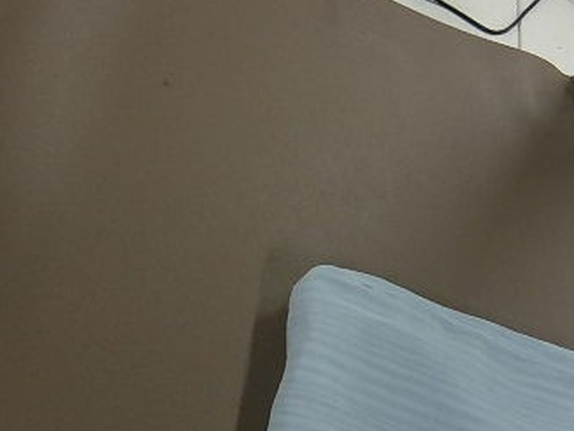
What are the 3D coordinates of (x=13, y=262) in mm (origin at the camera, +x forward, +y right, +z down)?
(318, -106, 18)

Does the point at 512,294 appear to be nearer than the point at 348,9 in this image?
Yes

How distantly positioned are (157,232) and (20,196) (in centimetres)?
5.8

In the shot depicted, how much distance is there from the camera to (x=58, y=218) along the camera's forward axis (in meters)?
0.333

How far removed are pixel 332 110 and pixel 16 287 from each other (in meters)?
0.183

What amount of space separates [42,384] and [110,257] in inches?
2.30

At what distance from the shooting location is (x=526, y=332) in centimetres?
40.7

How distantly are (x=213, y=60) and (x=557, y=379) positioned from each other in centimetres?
23.1

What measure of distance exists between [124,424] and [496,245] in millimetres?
215

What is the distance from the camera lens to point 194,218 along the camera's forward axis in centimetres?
35.9

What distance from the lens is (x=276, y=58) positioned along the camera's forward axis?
0.418 meters

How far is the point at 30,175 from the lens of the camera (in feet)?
1.104

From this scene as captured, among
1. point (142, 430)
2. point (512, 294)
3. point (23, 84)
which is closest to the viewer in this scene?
point (142, 430)

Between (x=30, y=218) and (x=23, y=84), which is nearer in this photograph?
(x=30, y=218)

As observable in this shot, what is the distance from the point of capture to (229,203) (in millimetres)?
370

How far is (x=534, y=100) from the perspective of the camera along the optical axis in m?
0.485

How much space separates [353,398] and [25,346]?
0.446 feet

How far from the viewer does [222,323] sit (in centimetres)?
34.3

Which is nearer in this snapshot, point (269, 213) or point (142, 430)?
point (142, 430)

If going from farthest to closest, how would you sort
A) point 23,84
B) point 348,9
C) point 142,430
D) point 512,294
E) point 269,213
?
1. point 348,9
2. point 512,294
3. point 269,213
4. point 23,84
5. point 142,430

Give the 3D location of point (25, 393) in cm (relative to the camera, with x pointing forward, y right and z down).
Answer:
(29.9, -9.5, 6.5)

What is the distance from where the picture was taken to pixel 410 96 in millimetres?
446

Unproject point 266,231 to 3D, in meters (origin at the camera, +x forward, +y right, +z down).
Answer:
(0.372, -0.010, 0.007)
